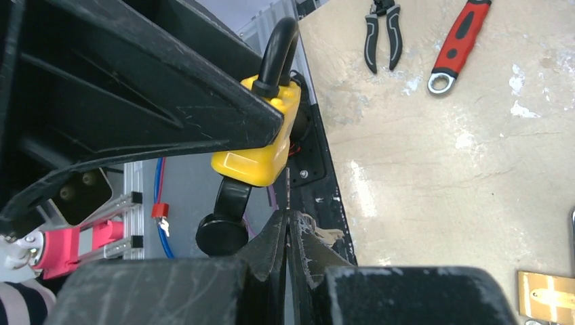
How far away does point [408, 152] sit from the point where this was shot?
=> Roughly 40.9 centimeters
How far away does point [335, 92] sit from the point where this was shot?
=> Roughly 49.2 centimeters
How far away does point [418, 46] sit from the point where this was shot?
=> Roughly 43.0 centimeters
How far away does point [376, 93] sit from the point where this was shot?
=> Roughly 45.2 centimeters
